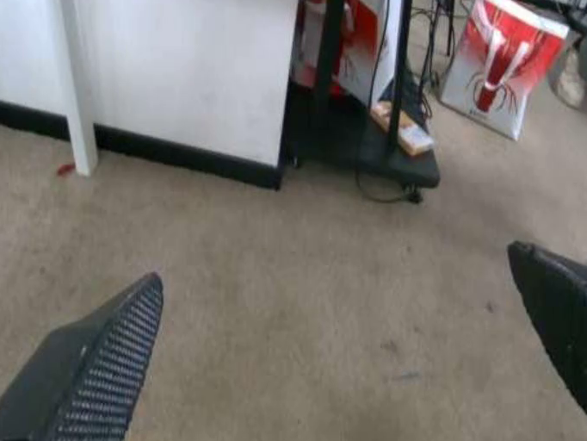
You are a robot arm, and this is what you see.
Say the depth of the point at [93, 287]. Use cm. Answer: roughly 75.1 cm
What's the distance from my viewpoint to the point at [150, 423], in cm? Answer: roughly 61.6 cm
Compared with the point at [435, 66], is the point at [434, 219] closer to the camera? Answer: yes
distance from camera to the point at [416, 388], in cm? Answer: roughly 74.5 cm
How much distance separates the camera from the point at [114, 92], in cm? Answer: roughly 92.5 cm
I'm wondering how far the point at [369, 245] is from the point at [434, 219]. Use cm. Answer: roughly 22.7 cm
